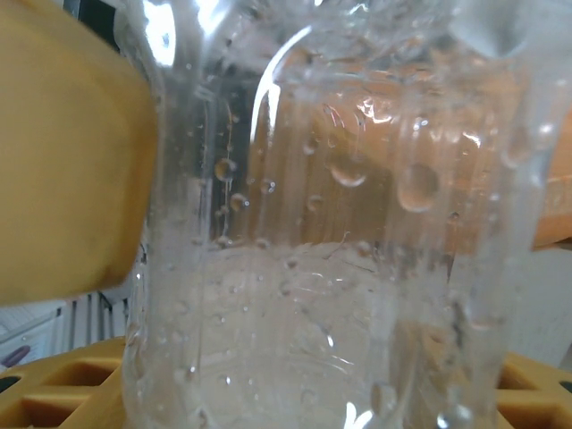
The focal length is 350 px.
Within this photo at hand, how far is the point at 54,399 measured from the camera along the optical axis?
0.057 meters

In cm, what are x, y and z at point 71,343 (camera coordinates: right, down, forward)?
(-36.4, 22.5, 59.7)

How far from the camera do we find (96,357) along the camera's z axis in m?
0.068

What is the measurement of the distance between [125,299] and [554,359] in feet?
2.164

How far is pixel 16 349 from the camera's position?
0.620 metres

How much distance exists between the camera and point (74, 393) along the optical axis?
58mm

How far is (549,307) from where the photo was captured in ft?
0.855

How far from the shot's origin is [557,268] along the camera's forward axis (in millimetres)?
229

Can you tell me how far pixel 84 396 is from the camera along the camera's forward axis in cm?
5.7

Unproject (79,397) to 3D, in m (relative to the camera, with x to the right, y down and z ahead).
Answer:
(-0.033, 0.030, 0.057)

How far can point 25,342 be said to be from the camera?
628mm

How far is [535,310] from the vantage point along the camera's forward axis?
260 millimetres

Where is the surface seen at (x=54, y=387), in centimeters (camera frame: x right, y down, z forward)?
(-3.9, 3.0, 6.0)
